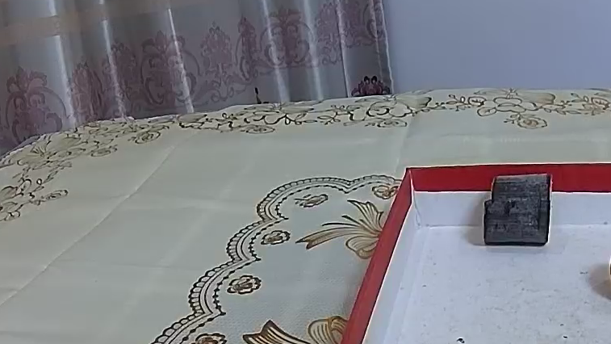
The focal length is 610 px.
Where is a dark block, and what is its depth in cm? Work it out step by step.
Position in the image: (516, 213)
Edges: (516, 244), (517, 175)
Span in the image = sqrt((517 - 516)^2 + (244 - 175)^2) = 69 px
True span ≈ 3.5 cm
Distance from the camera = focal length * true span / span in the image = 610 * 3.5 / 69 = 30.9 cm
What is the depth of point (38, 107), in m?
0.79
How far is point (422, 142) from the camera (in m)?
0.47
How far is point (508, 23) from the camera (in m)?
1.14
